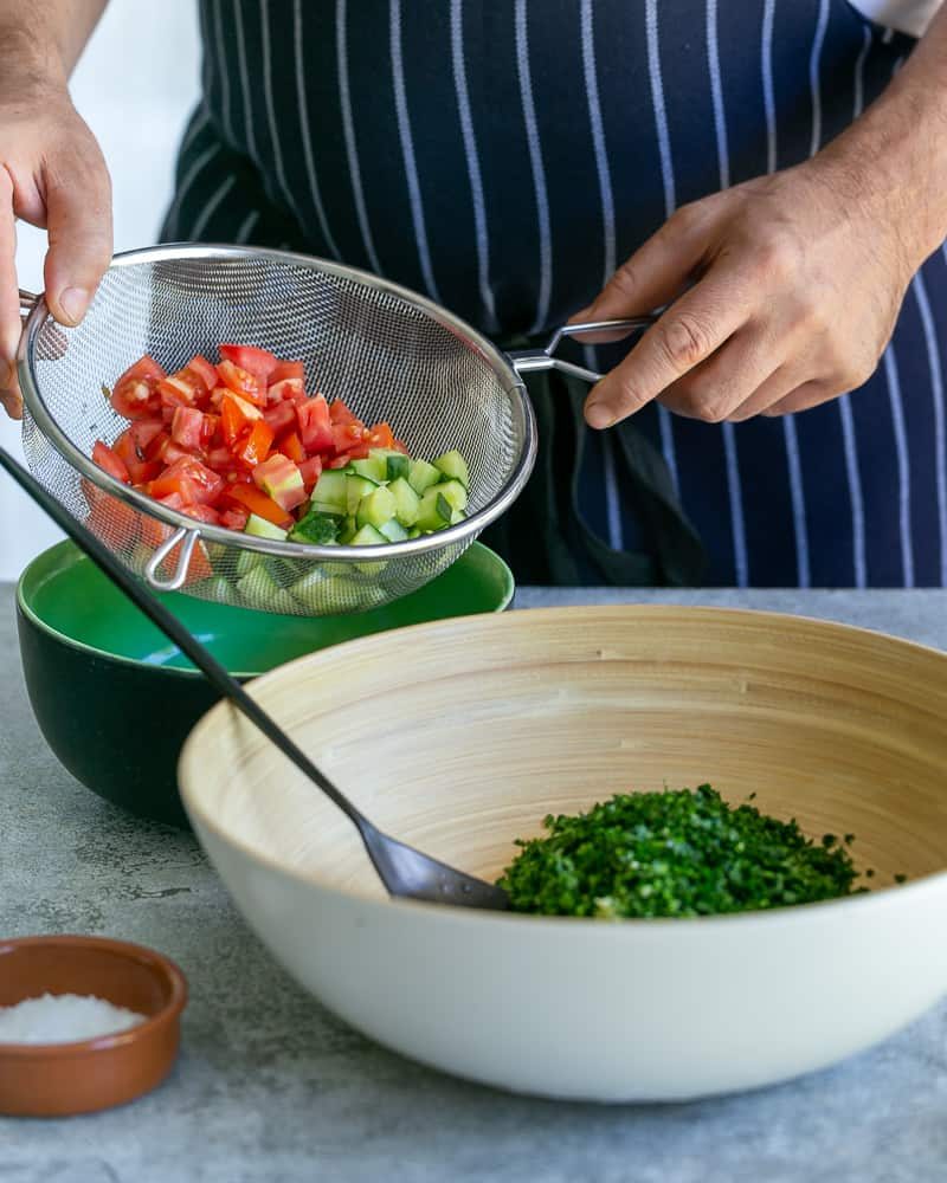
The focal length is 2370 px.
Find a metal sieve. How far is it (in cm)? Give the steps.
Location: (336, 359)
Endpoints: (24, 392), (597, 377)
Apparent size = √((597 - 24)² + (392 - 377)²) = 573 px
Real size ≈ 25.9 cm
Distance from the camera = focal length × real size / apparent size = 2370 × 25.9 / 573 = 107.1 cm
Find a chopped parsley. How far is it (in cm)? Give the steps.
Location: (676, 859)
Endpoints: (506, 870), (850, 855)
Apparent size = √((850 - 506)² + (870 - 855)²) = 344 px
Real size ≈ 11.4 cm
Distance from the camera = focal length × real size / apparent size = 2370 × 11.4 / 344 = 78.5 cm
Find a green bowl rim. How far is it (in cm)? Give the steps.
Location: (198, 673)
Endpoints: (31, 624), (514, 592)
Apparent size = √((514 - 31)² + (624 - 592)²) = 484 px
Real size ≈ 18.7 cm
Distance from the camera = focal length × real size / apparent size = 2370 × 18.7 / 484 = 91.6 cm
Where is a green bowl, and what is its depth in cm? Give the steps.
Location: (148, 677)
Endpoints: (31, 698), (510, 588)
Apparent size = √((510 - 31)² + (698 - 588)²) = 491 px
Real size ≈ 18.9 cm
Distance from the camera = focal length × real size / apparent size = 2370 × 18.9 / 491 = 91.2 cm
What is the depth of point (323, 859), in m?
0.824
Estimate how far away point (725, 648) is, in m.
0.885
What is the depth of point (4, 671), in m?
1.072
